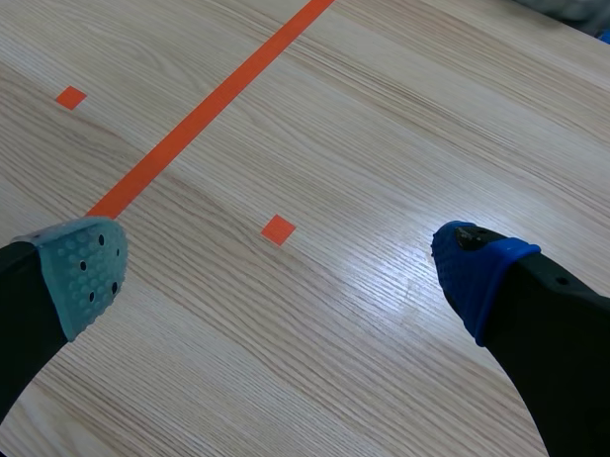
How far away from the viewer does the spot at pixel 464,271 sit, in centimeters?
Depth: 9.4 centimeters.
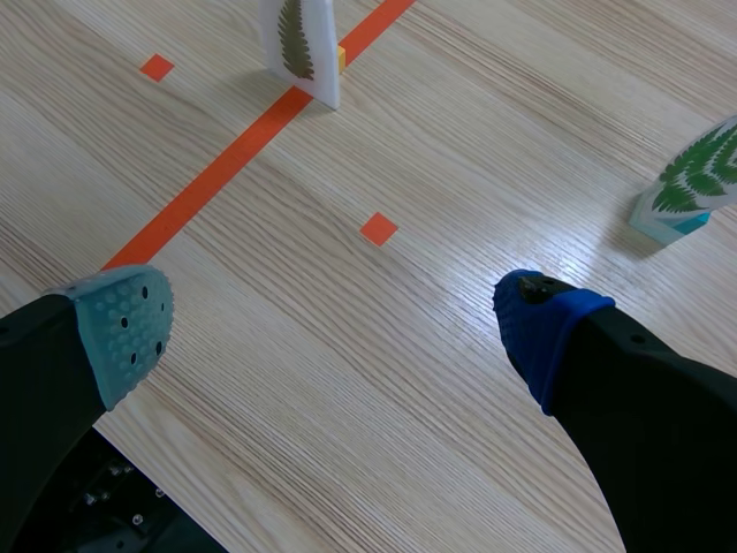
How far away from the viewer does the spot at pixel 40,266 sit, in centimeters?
Depth: 29.4 centimeters.
